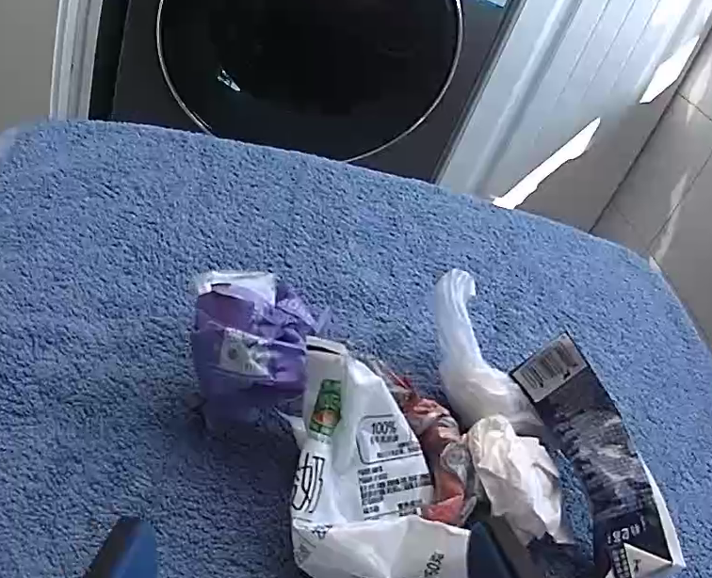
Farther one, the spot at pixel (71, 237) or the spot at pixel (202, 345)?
The spot at pixel (71, 237)
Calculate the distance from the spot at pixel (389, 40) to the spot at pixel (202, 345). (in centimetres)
78.8 centimetres
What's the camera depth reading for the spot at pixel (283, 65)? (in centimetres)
87.4 centimetres
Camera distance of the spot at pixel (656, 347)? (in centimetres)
42.0 centimetres
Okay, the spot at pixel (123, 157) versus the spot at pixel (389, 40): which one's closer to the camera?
The spot at pixel (123, 157)
